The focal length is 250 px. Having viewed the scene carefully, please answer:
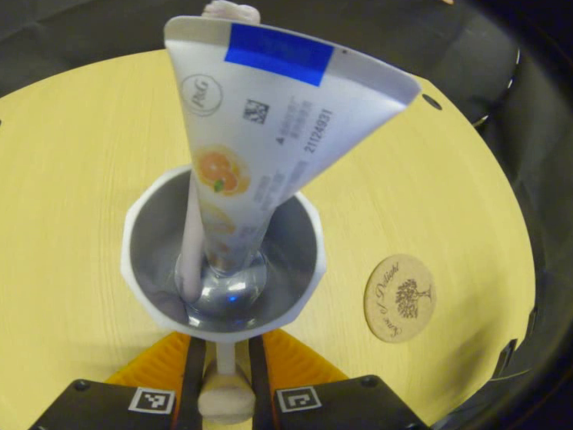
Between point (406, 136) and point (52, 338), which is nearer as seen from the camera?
point (52, 338)

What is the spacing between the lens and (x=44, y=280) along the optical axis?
0.13 meters

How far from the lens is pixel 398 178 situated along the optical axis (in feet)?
0.89

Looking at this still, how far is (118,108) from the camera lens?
0.21 meters

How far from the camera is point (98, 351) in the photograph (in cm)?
12.0

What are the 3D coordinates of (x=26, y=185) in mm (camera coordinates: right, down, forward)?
(-266, -41, 147)

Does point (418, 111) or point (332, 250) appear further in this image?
point (418, 111)

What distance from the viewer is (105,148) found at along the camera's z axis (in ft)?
0.62

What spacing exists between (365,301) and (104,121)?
339 millimetres

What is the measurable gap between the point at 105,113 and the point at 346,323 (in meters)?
0.35

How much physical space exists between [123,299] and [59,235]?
0.09m

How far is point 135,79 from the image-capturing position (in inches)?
9.45

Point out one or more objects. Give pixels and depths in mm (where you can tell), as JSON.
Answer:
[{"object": "toothbrush", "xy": [193, 240]}, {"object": "pale wooden bench", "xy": [42, 210], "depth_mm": 146}, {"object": "white cup", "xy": [141, 248]}, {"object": "toothpaste", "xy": [264, 132]}, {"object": "round wooden coaster", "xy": [399, 298], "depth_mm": 209}]

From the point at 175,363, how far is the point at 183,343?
1.8 centimetres

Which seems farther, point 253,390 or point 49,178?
point 49,178

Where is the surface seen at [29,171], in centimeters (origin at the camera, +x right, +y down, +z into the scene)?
(-27.3, -6.1, 15.3)

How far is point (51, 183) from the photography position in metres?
0.16

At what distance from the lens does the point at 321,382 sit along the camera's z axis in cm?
7.8
